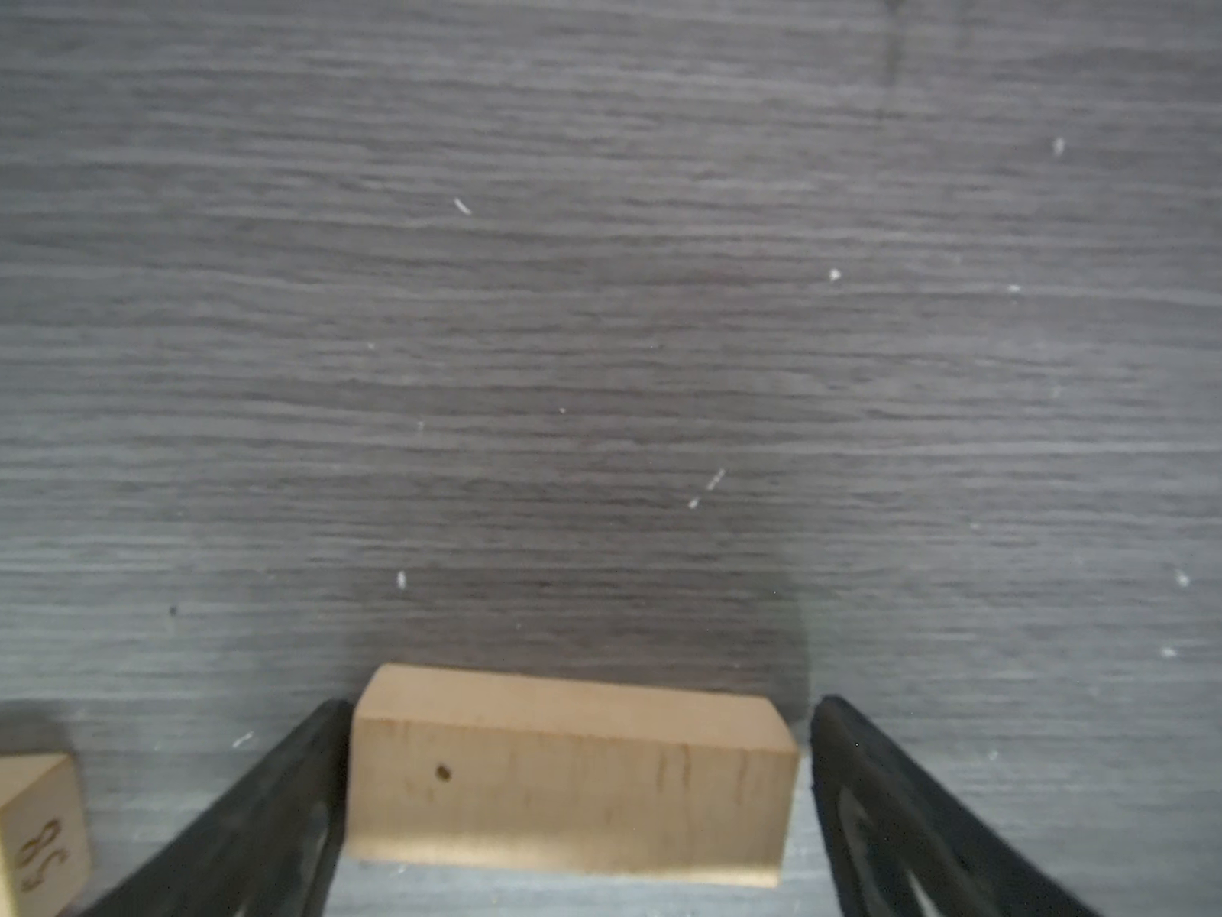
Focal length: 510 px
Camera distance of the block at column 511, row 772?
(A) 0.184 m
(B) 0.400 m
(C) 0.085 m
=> (C)
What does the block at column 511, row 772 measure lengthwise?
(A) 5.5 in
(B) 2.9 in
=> (B)
